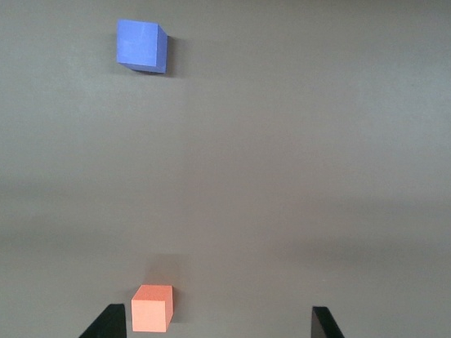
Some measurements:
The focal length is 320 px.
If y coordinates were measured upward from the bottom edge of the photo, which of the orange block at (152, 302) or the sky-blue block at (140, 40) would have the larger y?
the sky-blue block

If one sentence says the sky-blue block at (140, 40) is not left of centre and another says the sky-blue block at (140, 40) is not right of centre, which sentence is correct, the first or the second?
the second

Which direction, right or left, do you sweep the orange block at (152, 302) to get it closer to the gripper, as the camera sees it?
right

